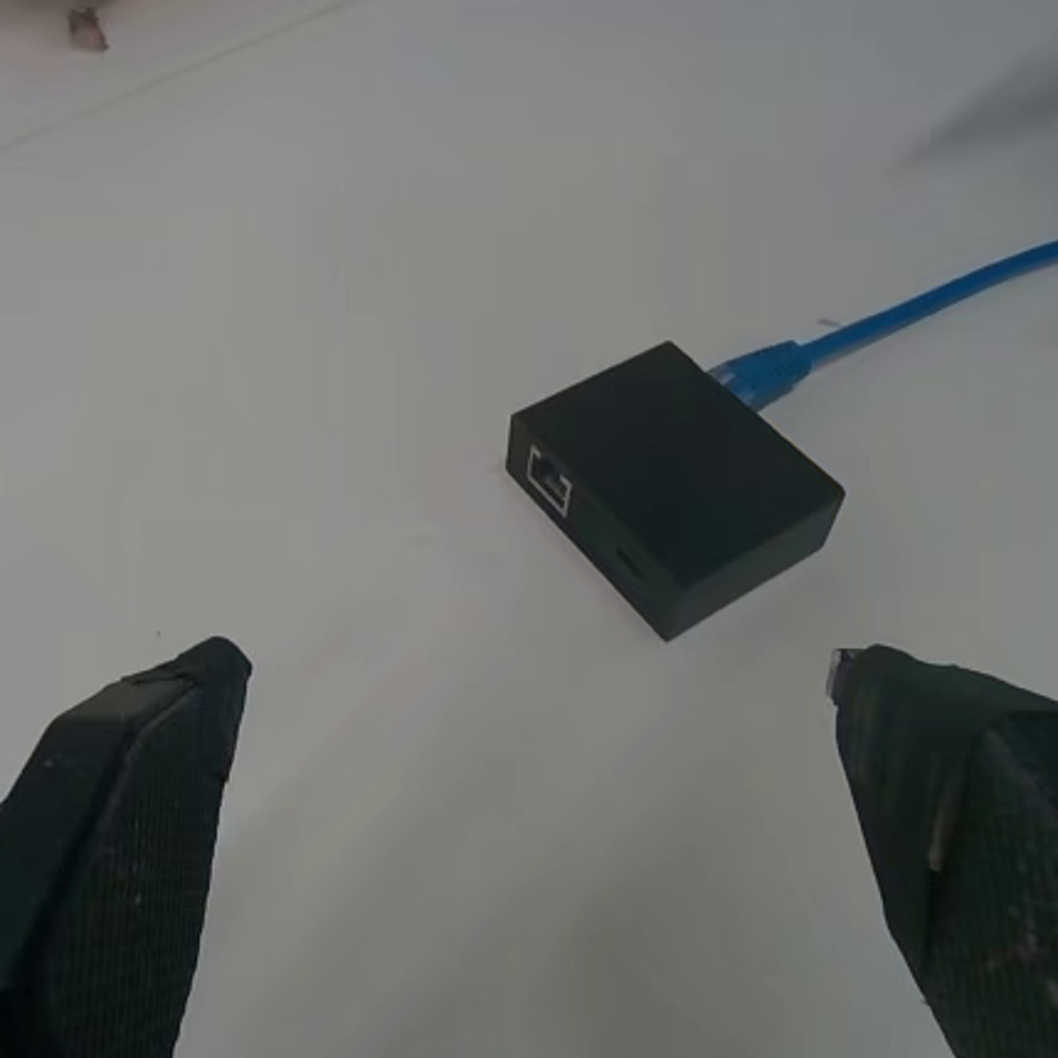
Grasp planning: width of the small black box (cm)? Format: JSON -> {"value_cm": 5.8}
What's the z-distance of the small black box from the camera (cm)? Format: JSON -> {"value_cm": 19.8}
